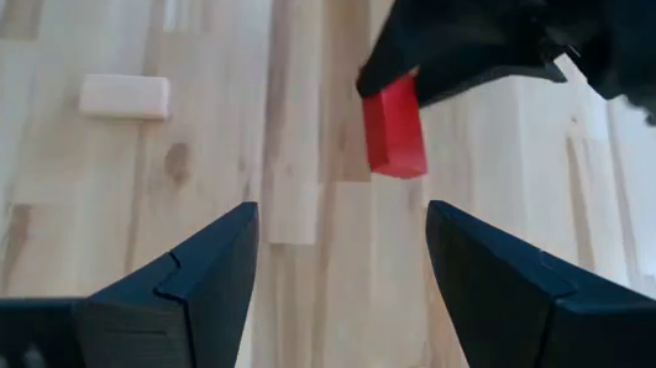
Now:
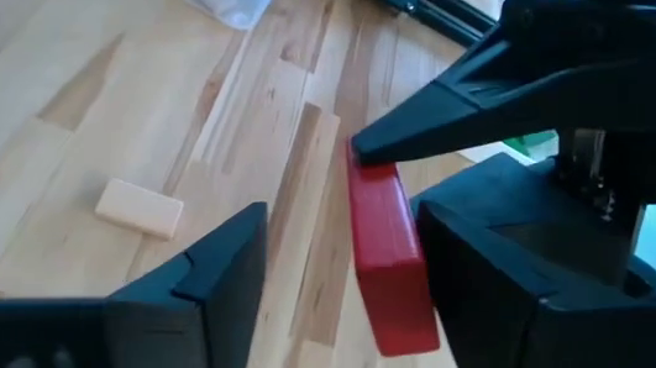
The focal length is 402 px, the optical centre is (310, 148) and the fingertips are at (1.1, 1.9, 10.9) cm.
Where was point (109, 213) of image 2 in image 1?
[96, 111]
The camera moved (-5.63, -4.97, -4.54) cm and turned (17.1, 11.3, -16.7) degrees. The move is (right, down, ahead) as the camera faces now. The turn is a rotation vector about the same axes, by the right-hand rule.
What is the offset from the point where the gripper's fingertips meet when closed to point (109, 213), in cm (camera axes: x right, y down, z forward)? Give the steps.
In image 1: (96, 111)
Lens distortion: small
With the camera's turn undone = (96, 111) rotated by (-17.1, -11.3, 16.7) degrees = (-11, 153)
Disparity in x = -11 - 109 = -120 px
Pixels from centre = -11 - 310 = -321 px
Depth = (focal length × move right - pixels from centre × move ahead) / disparity = (402 × (-5.63) - (-321) × (-4.54)) / (-120) = (-2263.26 - 1457.34) / (-120) = -3720.6 / (-120) = 31.0 cm
Right of the camera = (x - centre x) × depth / focal length = (109 - 310) × 31.0 / 402 = -15.5 cm
Down from the camera = (y - centre y) × depth / focal length = (213 - 148) × 31.0 / 402 = 5.0 cm
Offset = (right, down, depth) - fingertips = (-15.5, 5.0, 31.0) - (1.1, 1.9, 10.9) = (-16.6, 3.1, 20.1) cm
Between the fingers? no
